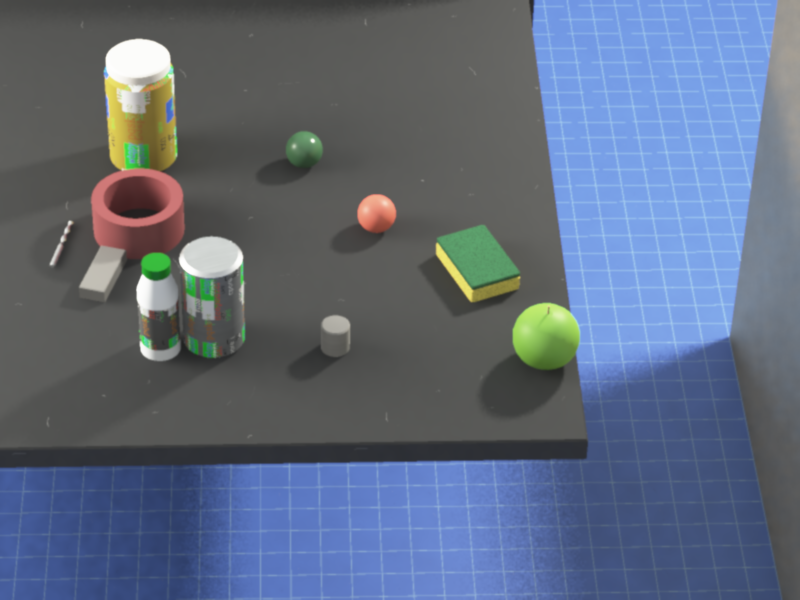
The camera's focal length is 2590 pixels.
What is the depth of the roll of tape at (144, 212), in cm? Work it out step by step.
Physical size ≈ 10.0 cm
Endpoints: (93, 216), (183, 210)
Size in pixels = √((183 − 93)² + (216 − 210)²) = 90 px
Depth = focal length × physical size ÷ size in pixels = 2590 × 10.0 ÷ 90 = 287.8 cm
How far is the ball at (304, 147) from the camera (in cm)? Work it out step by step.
Physical size ≈ 4.2 cm
Endpoints: (304, 131), (304, 167)
Size in pixels = 167 − 131 = 36 px
Depth = focal length × physical size ÷ size in pixels = 2590 × 4.2 ÷ 36 = 302.2 cm
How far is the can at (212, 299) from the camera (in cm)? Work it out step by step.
Physical size ≈ 13.2 cm
Endpoints: (210, 237), (214, 357)
Size in pixels = √((214 − 210)² + (357 − 237)²) = 120 px
Depth = focal length × physical size ÷ size in pixels = 2590 × 13.2 ÷ 120 = 284.9 cm
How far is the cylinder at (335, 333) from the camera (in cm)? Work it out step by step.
Physical size ≈ 4.4 cm
Endpoints: (335, 315), (335, 356)
Size in pixels = 356 − 315 = 41 px
Depth = focal length × physical size ÷ size in pixels = 2590 × 4.4 ÷ 41 = 278.0 cm
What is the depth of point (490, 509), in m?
3.48
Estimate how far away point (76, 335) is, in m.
2.80
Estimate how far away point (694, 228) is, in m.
3.93
